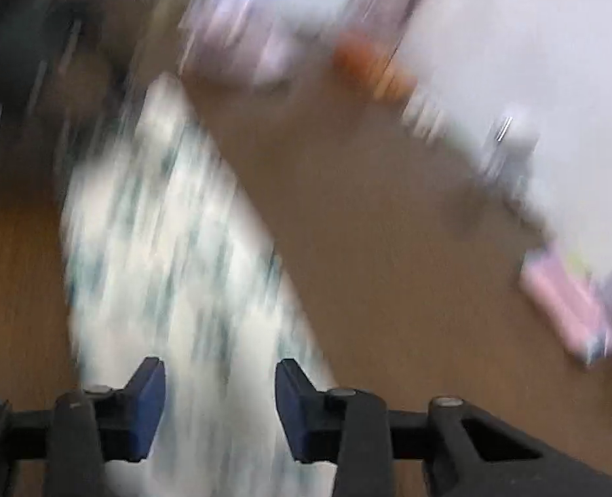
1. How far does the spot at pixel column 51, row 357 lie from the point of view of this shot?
24.3 cm
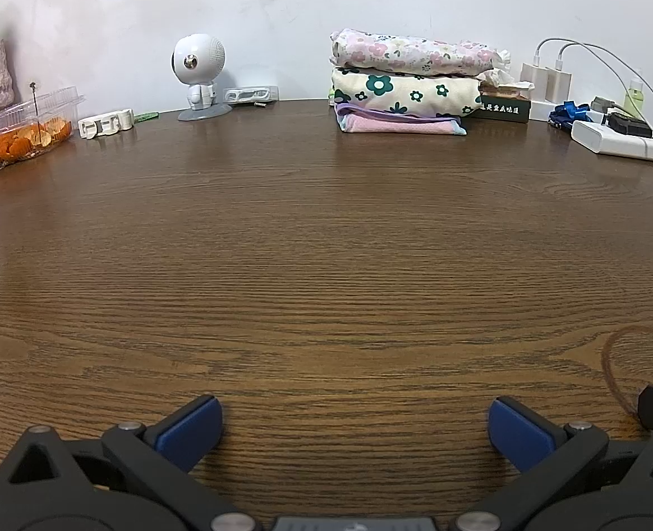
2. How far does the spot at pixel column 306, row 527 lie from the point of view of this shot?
5.3 cm
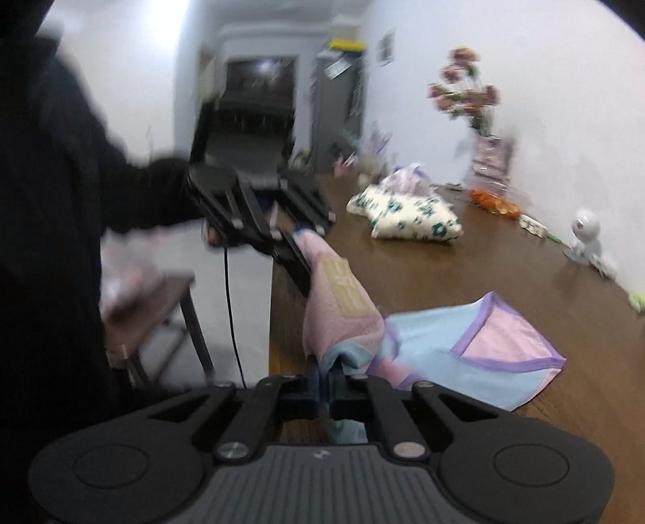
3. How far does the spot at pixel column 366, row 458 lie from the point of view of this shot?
5.3 cm
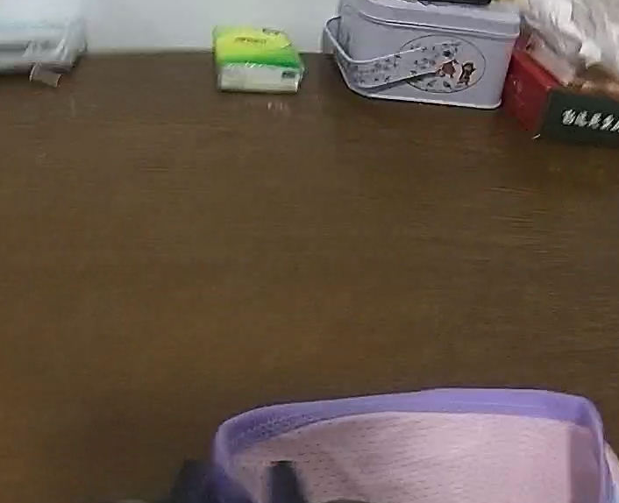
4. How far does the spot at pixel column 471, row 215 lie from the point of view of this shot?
29.7 cm
